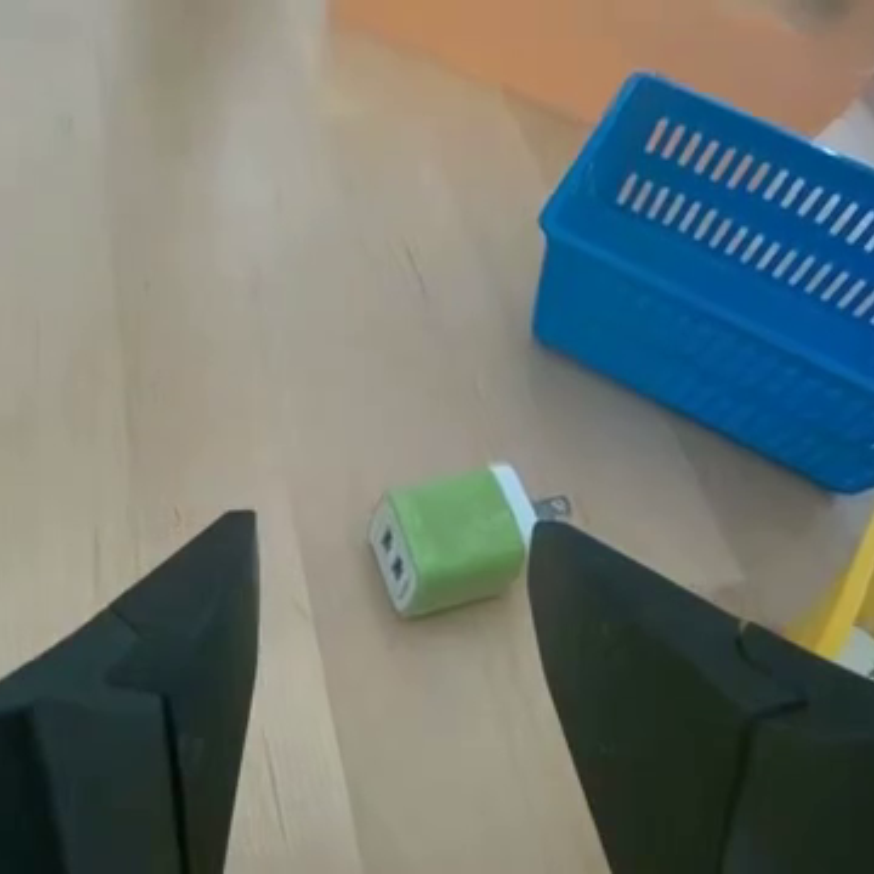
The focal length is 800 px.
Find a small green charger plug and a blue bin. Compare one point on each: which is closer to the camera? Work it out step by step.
Small green charger plug: pixel (450, 532), depth ≈ 21.2 cm
Blue bin: pixel (773, 287), depth ≈ 32.7 cm
Compare the depths: 21.2 < 32.7
Closer to the camera: small green charger plug
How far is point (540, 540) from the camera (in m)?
0.104
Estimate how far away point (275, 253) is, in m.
0.302
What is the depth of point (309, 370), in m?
0.275
